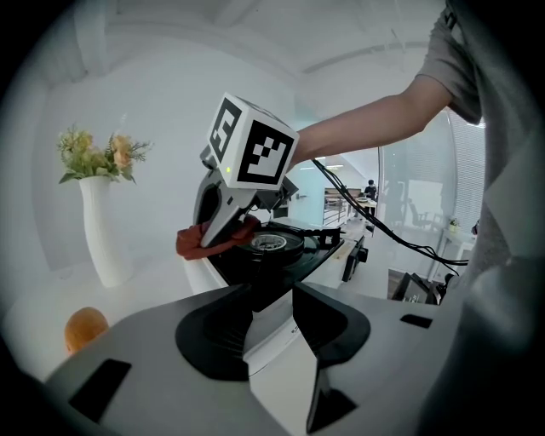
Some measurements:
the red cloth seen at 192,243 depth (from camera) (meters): 0.170
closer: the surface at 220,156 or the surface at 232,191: surface at 220,156
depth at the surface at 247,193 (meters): 0.138
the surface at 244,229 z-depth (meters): 0.200
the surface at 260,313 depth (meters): 0.095
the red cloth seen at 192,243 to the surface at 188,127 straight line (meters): 0.977
